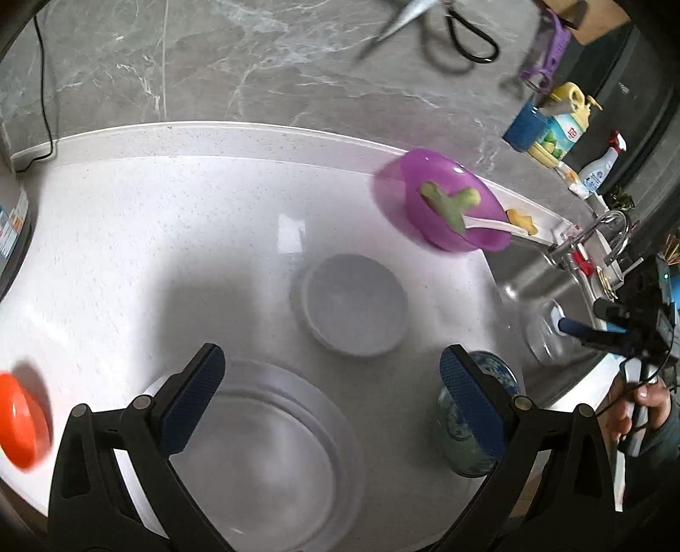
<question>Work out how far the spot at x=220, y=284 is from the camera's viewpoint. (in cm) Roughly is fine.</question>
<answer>Looks like 32 centimeters.</answer>
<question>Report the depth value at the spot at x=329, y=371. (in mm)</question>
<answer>The camera is 318 millimeters from the spot at x=329, y=371.</answer>
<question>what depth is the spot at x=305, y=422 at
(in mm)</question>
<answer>268 millimeters from the camera.</answer>
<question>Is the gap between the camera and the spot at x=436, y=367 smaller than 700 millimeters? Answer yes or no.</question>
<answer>Yes.</answer>
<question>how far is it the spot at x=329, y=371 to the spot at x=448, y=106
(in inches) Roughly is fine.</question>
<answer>Around 20 inches.</answer>
